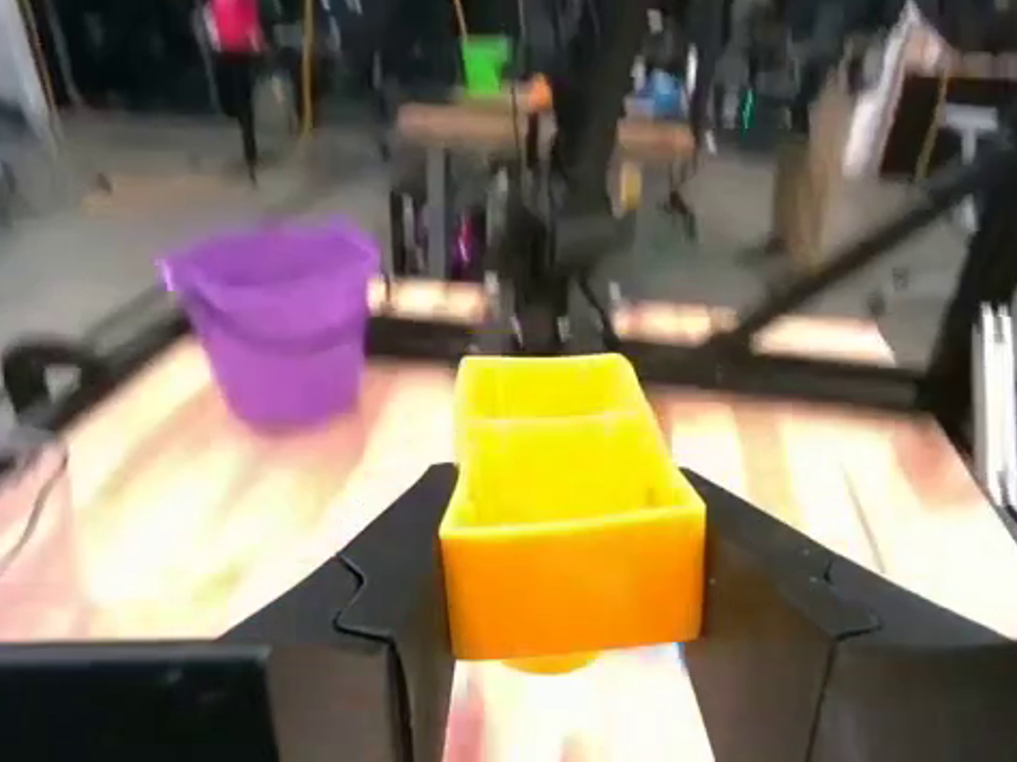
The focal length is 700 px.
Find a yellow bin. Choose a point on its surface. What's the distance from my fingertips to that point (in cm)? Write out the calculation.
Where the fingertips would meet: at (569, 505), depth: about 11.0 cm
Yellow bin: at (594, 544), depth: about 8.4 cm
Forward = object depth - fingertip depth = 8.4 - 11.0 = -2.6 cm
Right of the fingertips: about 0.1 cm
Down from the fingertips: about 0.0 cm
Straight-line distance = sqrt(forward^2 + right^2 + down^2) = sqrt((-2.6)^2 + 0.1^2 + 0.0^2) = 2.6 cm
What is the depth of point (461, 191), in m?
2.145
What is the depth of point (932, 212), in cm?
55.5
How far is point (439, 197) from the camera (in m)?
2.171
